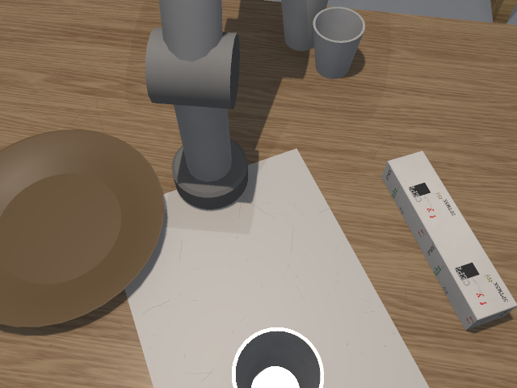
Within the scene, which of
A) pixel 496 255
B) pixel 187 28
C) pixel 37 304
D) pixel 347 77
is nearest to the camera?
pixel 187 28

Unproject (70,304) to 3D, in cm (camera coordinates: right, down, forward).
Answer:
(-19.4, 11.4, 53.4)

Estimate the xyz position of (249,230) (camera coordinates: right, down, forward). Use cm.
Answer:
(-1.1, 4.2, 59.5)

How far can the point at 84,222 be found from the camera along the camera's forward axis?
59.6 centimetres

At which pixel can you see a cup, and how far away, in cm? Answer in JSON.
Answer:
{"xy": [338, 29], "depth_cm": 70.2}

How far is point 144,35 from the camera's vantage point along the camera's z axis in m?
0.760

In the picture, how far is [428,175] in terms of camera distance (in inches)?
23.19

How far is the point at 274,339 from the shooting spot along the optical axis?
18.16 inches

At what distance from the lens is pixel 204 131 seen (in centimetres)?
50.9

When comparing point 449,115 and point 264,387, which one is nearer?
point 264,387

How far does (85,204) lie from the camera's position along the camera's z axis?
0.609m

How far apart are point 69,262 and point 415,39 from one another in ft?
1.847

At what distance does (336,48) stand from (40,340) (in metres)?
0.483

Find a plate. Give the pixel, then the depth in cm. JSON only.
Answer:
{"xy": [73, 224], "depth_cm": 59.5}

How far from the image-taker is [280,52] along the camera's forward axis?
0.741 meters

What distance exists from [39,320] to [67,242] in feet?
0.319

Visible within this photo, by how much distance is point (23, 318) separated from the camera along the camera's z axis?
0.521 m

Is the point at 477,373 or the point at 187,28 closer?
the point at 187,28

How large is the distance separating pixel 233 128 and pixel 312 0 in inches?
7.52
